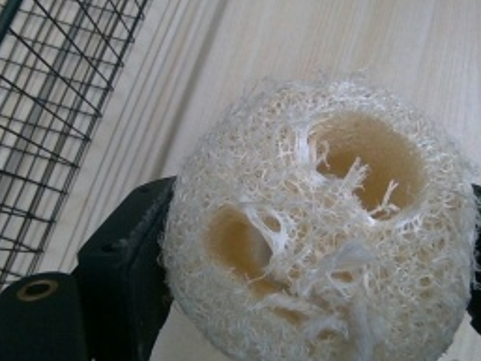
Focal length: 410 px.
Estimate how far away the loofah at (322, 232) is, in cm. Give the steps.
Real size ≈ 5.7 cm
Opposite edges: (177, 186), (471, 280)
Size in the image = √((471 − 177)² + (280 − 186)²) = 309 px
Distance from the camera = focal length × real size ÷ size in the image = 410 × 5.7 ÷ 309 = 7.6 cm
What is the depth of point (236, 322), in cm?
7.1
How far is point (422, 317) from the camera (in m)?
0.069
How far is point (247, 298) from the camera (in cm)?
7.1
